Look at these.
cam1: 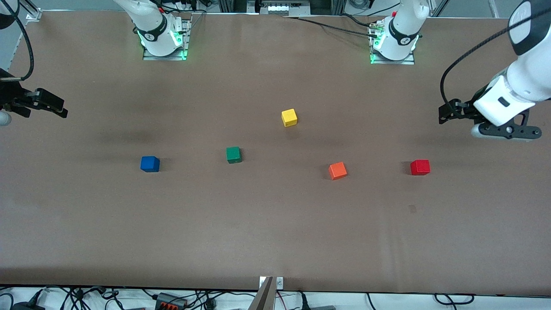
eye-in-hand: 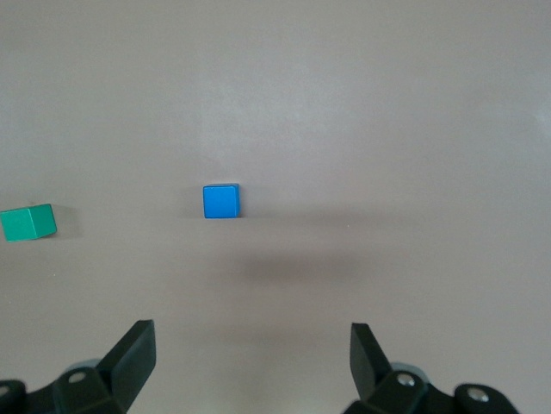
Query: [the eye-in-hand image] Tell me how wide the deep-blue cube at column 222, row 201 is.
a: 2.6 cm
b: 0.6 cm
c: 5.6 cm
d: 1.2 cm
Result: c
